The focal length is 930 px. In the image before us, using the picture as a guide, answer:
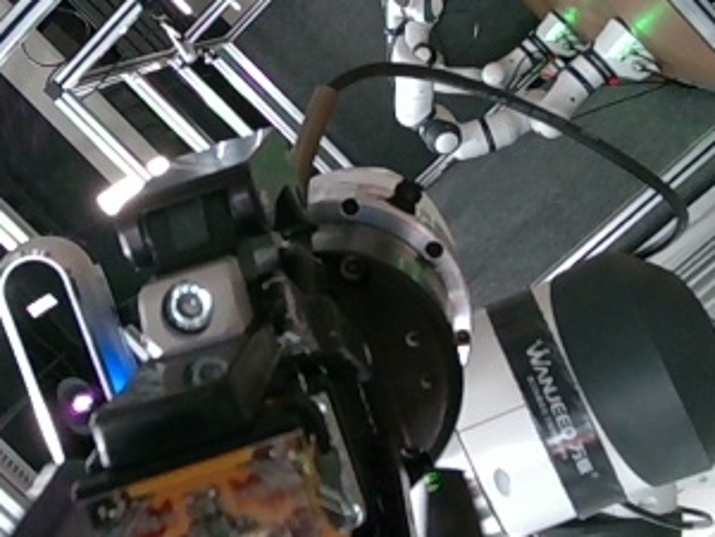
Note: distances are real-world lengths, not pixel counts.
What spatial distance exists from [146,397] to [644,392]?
278 mm

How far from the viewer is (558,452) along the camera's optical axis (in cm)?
40.2

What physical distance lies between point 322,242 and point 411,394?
0.05m

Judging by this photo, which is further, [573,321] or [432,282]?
[573,321]

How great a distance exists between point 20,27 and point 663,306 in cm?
145.3

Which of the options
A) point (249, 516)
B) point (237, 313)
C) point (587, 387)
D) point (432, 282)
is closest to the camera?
point (249, 516)

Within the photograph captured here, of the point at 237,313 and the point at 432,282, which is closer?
the point at 237,313

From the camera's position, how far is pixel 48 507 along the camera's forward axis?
14.1 centimetres

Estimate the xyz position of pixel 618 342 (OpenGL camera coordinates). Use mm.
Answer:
(109, -30, -395)

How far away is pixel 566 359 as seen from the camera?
0.40m

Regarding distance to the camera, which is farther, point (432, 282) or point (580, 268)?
point (580, 268)

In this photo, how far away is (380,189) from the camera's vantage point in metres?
0.30

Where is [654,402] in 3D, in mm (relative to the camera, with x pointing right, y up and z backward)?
(121, -54, -388)

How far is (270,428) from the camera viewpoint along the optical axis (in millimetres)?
156

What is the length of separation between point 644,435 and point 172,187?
26.8 centimetres

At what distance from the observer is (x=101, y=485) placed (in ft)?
0.49

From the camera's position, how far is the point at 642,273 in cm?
41.1

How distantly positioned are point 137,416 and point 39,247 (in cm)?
11.6

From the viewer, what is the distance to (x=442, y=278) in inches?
11.11

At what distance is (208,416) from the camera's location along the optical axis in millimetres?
154

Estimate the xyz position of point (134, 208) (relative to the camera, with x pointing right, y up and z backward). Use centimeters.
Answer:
(-4.7, 1.3, -19.2)

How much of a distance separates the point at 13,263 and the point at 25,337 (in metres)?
0.02

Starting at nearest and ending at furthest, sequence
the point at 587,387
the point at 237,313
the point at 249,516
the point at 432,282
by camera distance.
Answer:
the point at 249,516 → the point at 237,313 → the point at 432,282 → the point at 587,387
